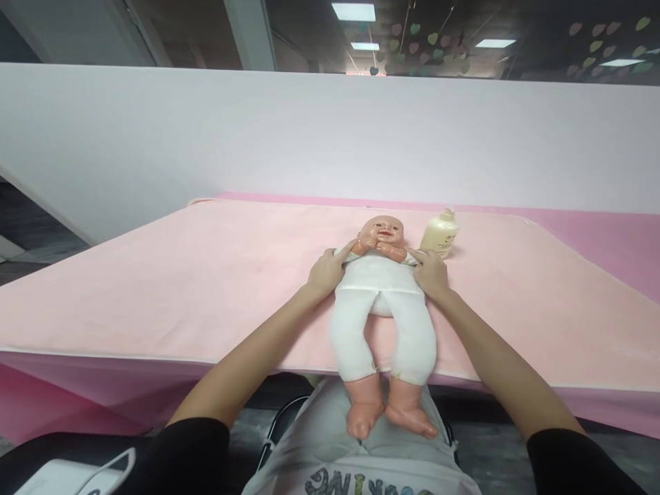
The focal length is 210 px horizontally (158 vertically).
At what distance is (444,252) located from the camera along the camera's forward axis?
0.480 meters

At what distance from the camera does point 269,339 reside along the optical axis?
0.992 ft

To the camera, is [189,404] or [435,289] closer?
[189,404]

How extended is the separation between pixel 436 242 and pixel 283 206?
1.960ft

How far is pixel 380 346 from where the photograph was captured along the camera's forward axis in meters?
0.321

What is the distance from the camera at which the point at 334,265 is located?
427 millimetres

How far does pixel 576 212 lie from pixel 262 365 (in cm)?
117.7

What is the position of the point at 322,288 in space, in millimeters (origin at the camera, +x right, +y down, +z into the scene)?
(-12, 97, 391)

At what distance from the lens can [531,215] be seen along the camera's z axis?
693 mm

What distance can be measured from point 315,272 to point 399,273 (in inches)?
6.37

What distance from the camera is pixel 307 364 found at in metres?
0.316

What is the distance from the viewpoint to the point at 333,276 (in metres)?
0.414

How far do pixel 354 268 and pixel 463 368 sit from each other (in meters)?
0.270

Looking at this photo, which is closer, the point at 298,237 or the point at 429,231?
the point at 429,231

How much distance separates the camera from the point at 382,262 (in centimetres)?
41.8

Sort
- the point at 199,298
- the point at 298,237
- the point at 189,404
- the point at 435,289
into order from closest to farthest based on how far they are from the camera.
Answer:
the point at 189,404, the point at 435,289, the point at 199,298, the point at 298,237

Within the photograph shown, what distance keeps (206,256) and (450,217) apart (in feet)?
1.979

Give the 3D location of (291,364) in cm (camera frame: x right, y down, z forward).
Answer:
(-5.3, 22.0, 32.1)

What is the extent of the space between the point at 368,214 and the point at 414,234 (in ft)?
0.677

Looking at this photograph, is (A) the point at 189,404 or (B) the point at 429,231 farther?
(B) the point at 429,231

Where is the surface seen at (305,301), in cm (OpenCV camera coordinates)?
(-3.9, 11.6, 36.5)

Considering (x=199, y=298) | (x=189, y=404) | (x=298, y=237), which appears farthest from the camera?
(x=298, y=237)

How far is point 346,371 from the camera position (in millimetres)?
269
